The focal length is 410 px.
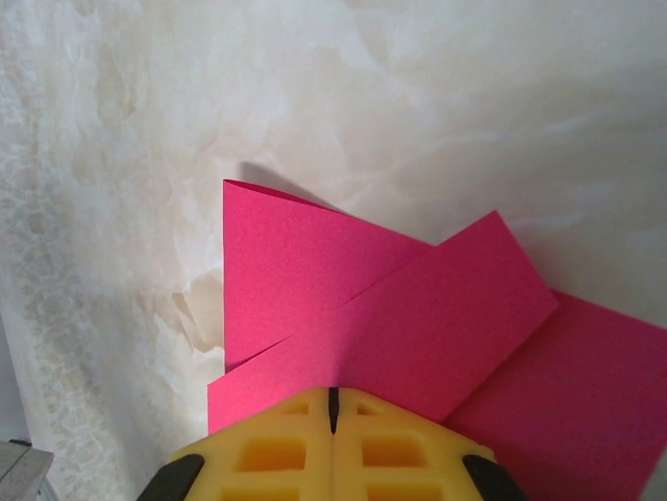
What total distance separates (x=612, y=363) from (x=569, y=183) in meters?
0.03

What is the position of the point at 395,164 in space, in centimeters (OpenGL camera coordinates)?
(1.1, 1.6, -7.3)

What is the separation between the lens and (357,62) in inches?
2.92

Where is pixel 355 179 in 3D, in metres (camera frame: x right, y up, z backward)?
(0.004, 0.015, -0.080)

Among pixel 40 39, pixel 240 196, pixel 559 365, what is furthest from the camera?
pixel 40 39

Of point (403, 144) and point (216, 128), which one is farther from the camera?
point (216, 128)

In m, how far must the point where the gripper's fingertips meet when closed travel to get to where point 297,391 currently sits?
0.01

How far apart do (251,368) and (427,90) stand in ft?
0.28

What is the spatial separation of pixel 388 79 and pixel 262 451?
0.07 m

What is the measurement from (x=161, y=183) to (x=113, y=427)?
7.04 inches

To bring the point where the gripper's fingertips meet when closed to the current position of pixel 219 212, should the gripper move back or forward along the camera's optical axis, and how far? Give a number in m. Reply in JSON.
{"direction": "forward", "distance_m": 0.022}

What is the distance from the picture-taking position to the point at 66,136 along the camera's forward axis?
7.72 inches

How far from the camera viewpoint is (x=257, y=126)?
0.319 ft

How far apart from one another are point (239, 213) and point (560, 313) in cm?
7.4

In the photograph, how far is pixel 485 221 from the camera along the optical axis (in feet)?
0.20

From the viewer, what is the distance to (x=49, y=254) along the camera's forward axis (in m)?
0.27

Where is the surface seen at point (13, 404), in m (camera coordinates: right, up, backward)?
(-0.433, -0.201, -0.547)

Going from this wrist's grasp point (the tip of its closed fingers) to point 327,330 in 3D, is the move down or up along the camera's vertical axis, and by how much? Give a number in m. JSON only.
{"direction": "up", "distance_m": 0.019}

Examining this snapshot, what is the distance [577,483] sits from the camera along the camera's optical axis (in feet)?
0.20

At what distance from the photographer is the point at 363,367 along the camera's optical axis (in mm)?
85

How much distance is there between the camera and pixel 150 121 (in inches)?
5.27

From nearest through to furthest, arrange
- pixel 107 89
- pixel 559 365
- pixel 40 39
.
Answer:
pixel 559 365
pixel 107 89
pixel 40 39

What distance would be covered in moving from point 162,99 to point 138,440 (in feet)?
0.57

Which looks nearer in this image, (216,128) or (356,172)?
(356,172)

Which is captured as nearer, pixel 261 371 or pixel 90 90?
pixel 261 371

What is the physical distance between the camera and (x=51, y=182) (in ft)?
0.75

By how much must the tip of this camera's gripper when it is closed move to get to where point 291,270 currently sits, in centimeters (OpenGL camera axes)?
(-1.0, 3.2, -0.2)
